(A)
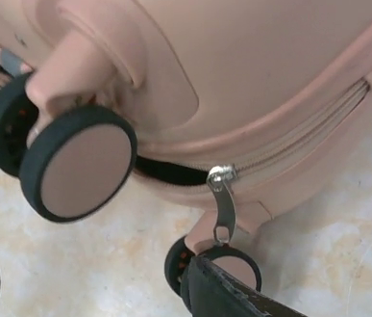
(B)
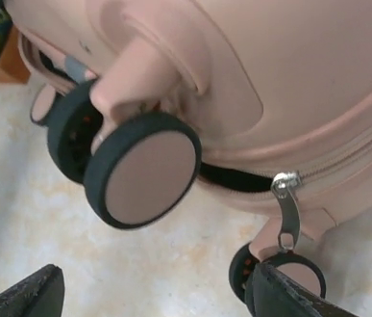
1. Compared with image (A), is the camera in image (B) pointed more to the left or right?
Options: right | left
left
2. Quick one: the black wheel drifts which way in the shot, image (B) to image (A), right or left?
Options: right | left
left
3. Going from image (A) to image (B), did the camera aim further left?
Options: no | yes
yes
